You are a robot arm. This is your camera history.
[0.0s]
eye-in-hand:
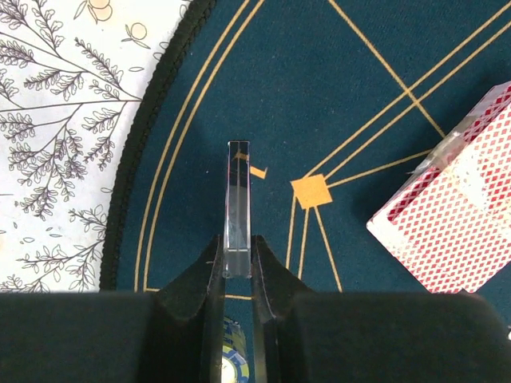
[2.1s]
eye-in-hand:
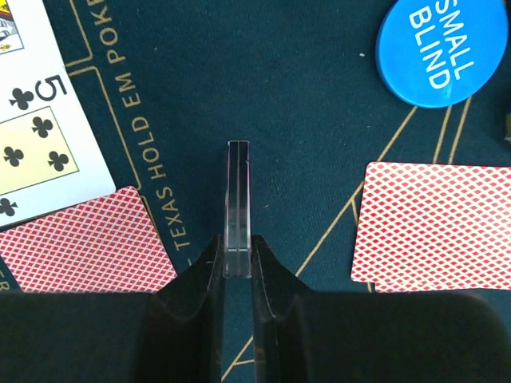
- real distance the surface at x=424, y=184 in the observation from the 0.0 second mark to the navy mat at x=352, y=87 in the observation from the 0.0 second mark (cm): 5.4
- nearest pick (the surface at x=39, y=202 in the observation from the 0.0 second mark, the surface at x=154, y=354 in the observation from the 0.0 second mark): surface at x=154, y=354 in the observation from the 0.0 second mark
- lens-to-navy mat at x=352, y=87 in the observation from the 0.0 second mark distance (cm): 15.7
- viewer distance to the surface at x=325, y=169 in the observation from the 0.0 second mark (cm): 16.8
